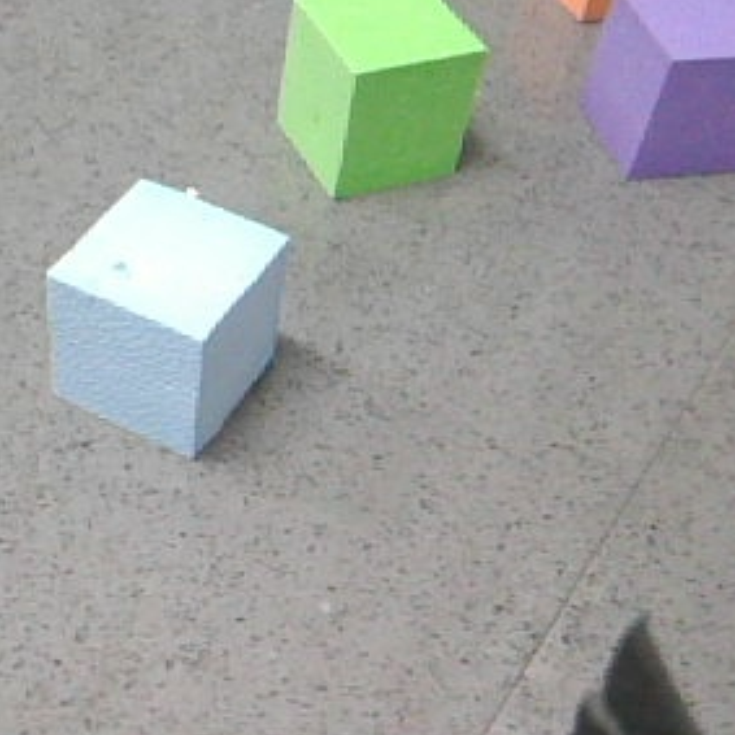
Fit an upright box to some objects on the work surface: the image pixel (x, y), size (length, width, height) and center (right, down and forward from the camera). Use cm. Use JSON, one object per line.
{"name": "light blue cube", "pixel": [164, 310], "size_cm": [6.4, 6.1, 6.1], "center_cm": [-6.8, -1.3, 44.2]}

